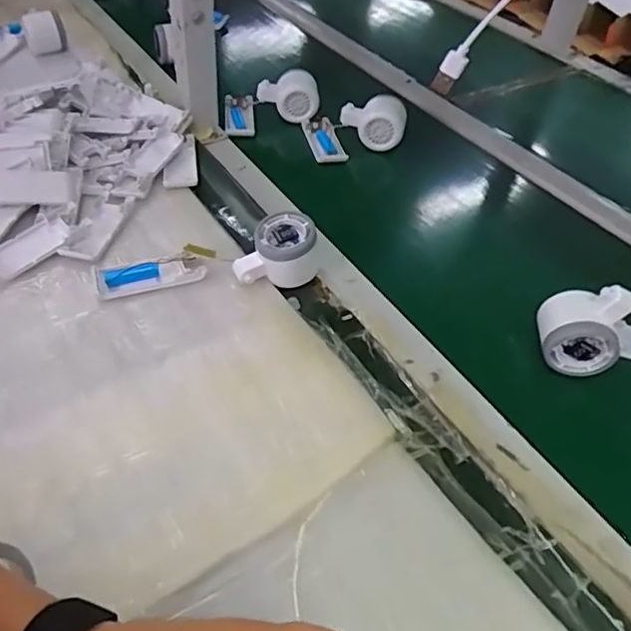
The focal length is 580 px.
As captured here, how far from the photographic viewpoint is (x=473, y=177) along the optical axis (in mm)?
783

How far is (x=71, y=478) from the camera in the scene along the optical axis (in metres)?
0.405

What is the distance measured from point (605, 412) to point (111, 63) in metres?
0.785

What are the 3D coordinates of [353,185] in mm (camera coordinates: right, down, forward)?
(52, -181, 798)

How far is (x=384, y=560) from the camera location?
0.386 meters

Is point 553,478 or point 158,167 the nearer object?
point 553,478

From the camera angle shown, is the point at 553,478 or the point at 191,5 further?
the point at 191,5

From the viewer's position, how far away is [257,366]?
482 millimetres

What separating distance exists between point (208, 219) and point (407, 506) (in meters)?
0.352

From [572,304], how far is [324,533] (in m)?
0.287

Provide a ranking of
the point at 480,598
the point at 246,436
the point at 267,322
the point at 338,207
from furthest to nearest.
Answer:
1. the point at 338,207
2. the point at 267,322
3. the point at 246,436
4. the point at 480,598

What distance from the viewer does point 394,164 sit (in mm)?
780

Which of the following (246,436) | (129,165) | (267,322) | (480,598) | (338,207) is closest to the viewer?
(480,598)

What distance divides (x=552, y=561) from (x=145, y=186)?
0.517m

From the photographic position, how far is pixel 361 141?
753 mm

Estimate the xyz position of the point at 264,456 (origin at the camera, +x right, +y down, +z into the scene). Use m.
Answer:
(-0.038, 0.104, 0.431)

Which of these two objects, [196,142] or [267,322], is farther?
[196,142]

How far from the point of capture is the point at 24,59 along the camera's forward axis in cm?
84.8

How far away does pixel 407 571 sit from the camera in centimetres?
38.3

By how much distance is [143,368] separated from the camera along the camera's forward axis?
48.0 centimetres

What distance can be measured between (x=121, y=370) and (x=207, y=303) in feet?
0.324

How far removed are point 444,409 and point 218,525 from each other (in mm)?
201

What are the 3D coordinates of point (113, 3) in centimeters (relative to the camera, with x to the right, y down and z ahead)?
(-41.9, -64.6, 114.0)
